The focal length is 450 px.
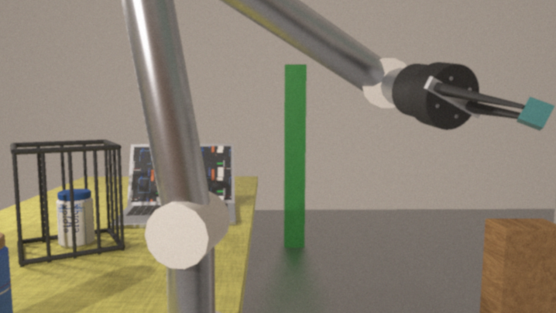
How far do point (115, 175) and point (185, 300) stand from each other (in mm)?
512

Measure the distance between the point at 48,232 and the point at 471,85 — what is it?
776 millimetres

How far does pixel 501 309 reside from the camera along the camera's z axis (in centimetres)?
135.9

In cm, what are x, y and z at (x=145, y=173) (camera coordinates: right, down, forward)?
(-38.7, 5.1, 131.7)

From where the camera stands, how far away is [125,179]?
1.786 meters

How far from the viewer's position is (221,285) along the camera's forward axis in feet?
2.473

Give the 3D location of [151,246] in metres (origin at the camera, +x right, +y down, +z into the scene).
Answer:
(-0.142, 0.101, 0.502)

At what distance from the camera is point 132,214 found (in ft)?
3.844

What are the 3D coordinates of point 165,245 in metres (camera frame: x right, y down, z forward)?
(-0.125, 0.099, 0.499)

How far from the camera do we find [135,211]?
1.217 metres

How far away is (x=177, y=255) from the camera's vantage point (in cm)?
49.7

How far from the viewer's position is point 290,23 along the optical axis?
58.3cm

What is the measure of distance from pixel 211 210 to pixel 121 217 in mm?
471

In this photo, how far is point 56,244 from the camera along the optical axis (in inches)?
38.20

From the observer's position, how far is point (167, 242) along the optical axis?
498mm
